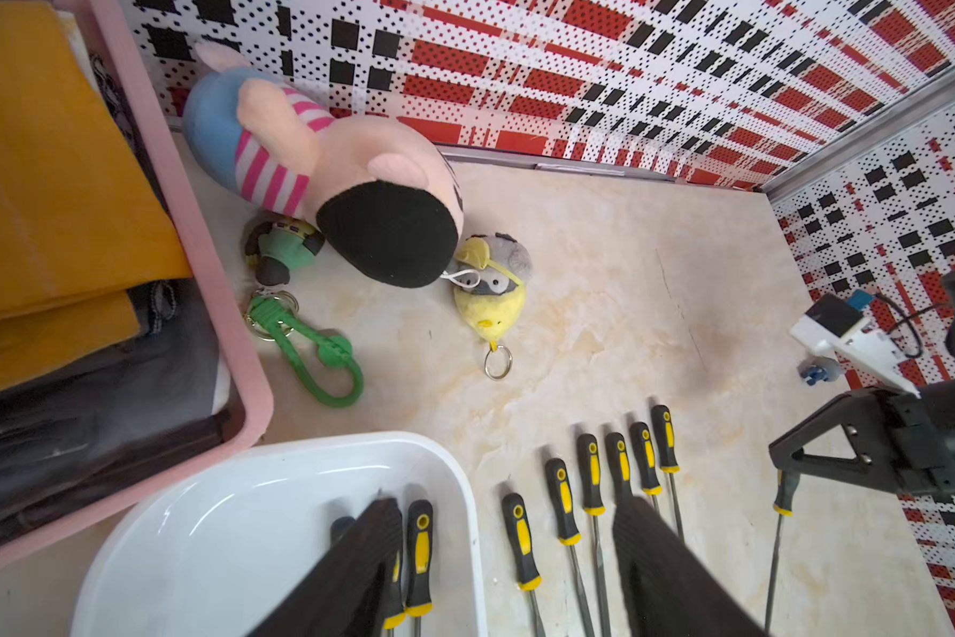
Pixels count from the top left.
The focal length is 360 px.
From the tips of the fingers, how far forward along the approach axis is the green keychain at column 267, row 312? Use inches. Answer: 6.0 inches
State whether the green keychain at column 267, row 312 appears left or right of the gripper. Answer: Left
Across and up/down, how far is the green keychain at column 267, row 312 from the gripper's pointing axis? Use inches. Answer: 6.3 inches left; 0.8 inches down
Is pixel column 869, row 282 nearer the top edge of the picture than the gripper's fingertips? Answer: Yes
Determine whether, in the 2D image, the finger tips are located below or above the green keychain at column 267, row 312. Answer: Below
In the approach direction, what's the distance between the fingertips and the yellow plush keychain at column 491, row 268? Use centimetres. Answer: 20.7 centimetres
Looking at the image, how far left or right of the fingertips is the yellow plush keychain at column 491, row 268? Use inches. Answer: 0.4 inches left
